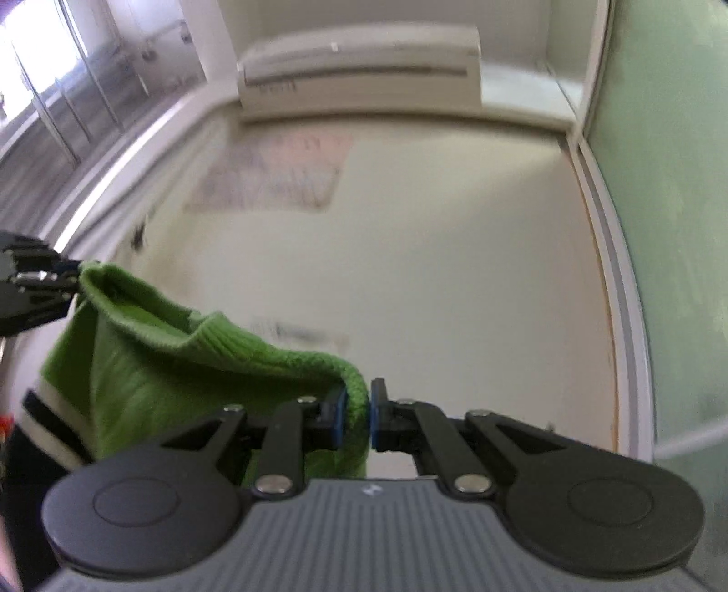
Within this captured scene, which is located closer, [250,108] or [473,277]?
[473,277]

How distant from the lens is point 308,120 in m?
1.21

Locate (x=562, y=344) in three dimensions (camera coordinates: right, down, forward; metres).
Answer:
(0.417, 0.091, 0.671)

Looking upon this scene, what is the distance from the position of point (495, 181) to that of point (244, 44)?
5.566ft

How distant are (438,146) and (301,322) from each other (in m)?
0.77

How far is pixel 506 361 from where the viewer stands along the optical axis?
658mm

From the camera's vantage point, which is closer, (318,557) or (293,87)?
(318,557)

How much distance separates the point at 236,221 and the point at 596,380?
1.02 metres

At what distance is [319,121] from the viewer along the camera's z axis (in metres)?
1.19

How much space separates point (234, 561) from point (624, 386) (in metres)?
0.82

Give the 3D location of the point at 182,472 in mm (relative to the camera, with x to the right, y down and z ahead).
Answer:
(-39, 34, 53)

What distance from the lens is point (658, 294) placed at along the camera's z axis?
23.26 inches

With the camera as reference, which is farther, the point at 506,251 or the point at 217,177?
the point at 217,177

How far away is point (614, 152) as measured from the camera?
2.587 ft

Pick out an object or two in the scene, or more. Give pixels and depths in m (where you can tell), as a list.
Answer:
- wall-mounted air conditioner [360, 68]: 1.083 m
- pale poster [273, 173]: 1.019 m
- ribbed hem [255, 346]

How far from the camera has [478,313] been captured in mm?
721

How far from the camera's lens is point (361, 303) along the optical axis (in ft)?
2.44

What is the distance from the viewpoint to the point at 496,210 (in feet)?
2.92
